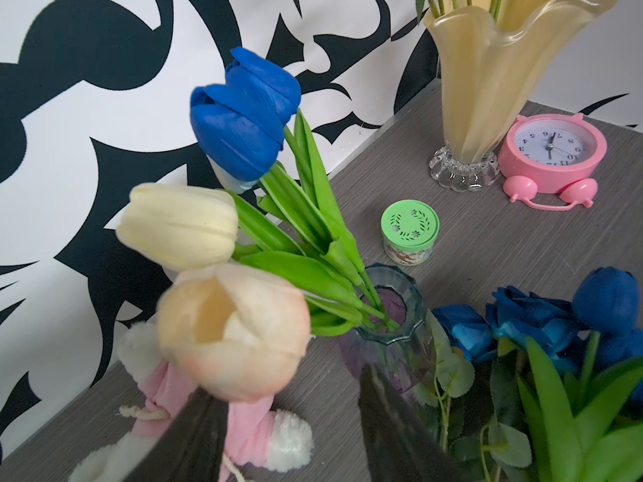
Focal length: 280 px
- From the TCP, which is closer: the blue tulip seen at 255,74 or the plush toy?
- The blue tulip.
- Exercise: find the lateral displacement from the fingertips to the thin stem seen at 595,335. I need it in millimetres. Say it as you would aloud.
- Two hundred twenty-nine millimetres to the right.
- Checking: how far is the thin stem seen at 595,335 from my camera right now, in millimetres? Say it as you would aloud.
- Two hundred nine millimetres.
